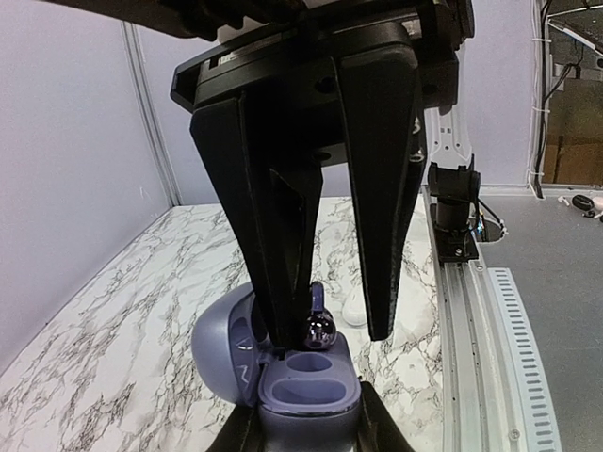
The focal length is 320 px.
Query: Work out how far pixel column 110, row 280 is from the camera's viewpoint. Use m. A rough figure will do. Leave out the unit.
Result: 0.60
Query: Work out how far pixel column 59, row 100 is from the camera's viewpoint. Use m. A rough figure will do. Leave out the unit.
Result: 0.53
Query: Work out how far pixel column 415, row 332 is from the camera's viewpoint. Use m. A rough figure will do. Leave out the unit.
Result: 0.37
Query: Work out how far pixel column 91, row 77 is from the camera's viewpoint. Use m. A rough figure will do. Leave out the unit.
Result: 0.61
